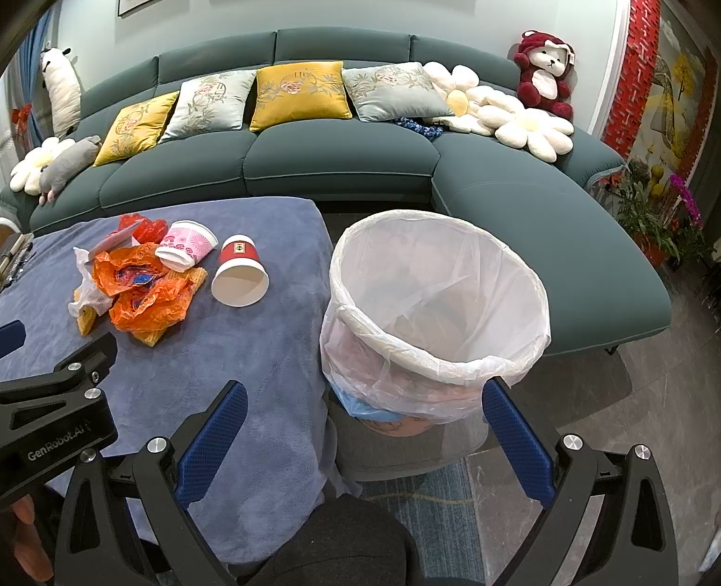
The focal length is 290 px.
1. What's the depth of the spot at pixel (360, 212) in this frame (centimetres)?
128.0 centimetres
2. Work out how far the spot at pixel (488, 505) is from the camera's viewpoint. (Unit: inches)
20.6 inches
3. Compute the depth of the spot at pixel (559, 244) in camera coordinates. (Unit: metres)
0.586 metres
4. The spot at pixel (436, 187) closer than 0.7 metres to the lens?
No
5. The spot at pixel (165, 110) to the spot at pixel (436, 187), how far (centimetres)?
134.7 centimetres
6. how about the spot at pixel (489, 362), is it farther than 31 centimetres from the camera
No
